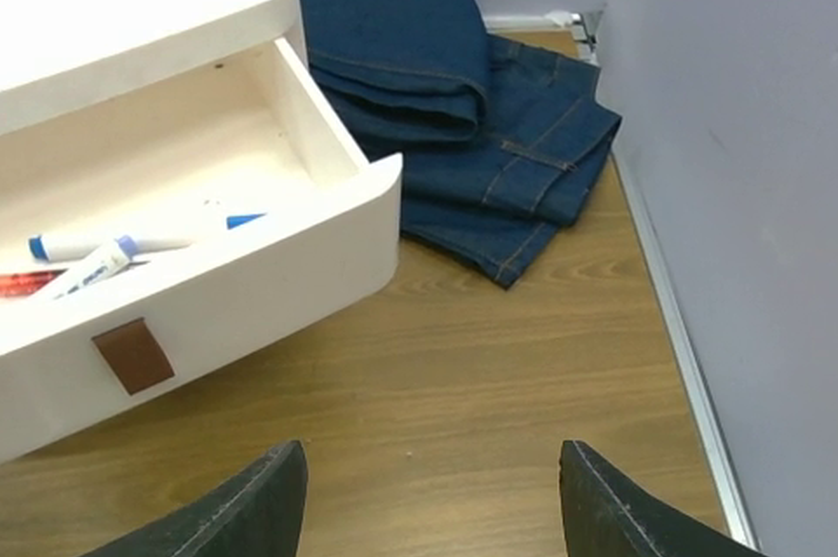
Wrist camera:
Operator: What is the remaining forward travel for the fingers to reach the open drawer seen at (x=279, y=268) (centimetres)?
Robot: Looks like 13.7 cm.
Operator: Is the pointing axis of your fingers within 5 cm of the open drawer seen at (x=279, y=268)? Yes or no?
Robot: No.
